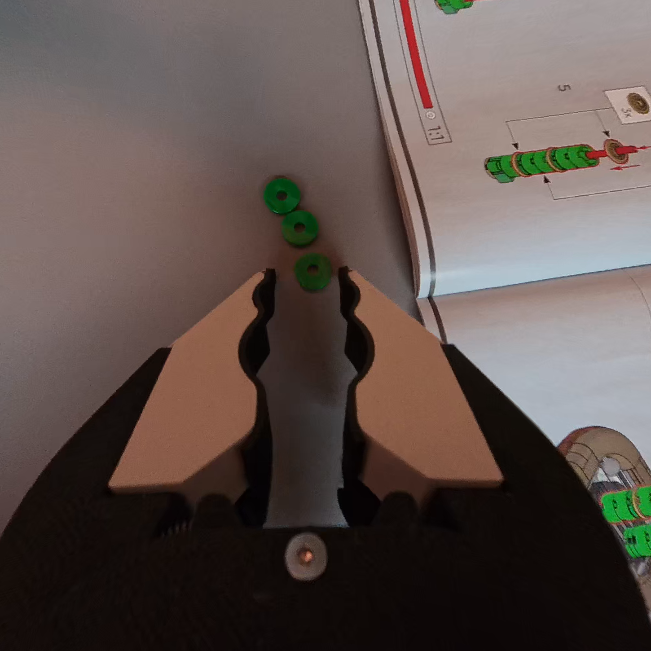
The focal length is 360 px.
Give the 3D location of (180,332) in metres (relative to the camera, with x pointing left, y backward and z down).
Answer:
(0.061, -0.151, 0.002)

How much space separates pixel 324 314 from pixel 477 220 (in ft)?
0.246

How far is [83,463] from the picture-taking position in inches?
2.63

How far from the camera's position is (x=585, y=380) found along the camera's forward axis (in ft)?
0.515

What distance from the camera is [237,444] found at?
0.231 feet

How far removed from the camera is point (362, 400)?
80 mm

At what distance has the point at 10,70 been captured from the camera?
0.507 ft

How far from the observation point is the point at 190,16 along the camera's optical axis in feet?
0.531

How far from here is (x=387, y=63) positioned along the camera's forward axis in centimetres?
16.5

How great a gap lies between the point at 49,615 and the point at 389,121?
0.183 meters

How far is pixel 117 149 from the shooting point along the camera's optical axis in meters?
0.155

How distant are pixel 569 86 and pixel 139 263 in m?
0.212

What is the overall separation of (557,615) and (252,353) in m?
0.078

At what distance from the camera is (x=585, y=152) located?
15.7cm

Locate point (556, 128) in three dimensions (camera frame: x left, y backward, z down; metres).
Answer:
(-0.102, -0.160, -0.088)

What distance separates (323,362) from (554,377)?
0.097 meters

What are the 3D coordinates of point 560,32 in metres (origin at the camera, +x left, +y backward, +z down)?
(-0.113, -0.170, -0.141)

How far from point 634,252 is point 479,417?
0.136 meters
